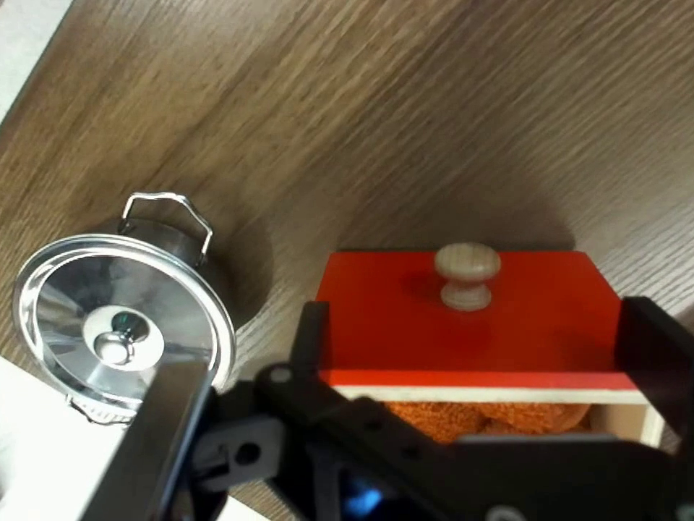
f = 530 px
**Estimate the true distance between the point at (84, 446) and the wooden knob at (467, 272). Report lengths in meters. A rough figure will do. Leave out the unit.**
1.49

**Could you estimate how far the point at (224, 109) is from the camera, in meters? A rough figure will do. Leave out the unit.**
0.23

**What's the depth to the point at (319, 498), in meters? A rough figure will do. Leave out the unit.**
0.10

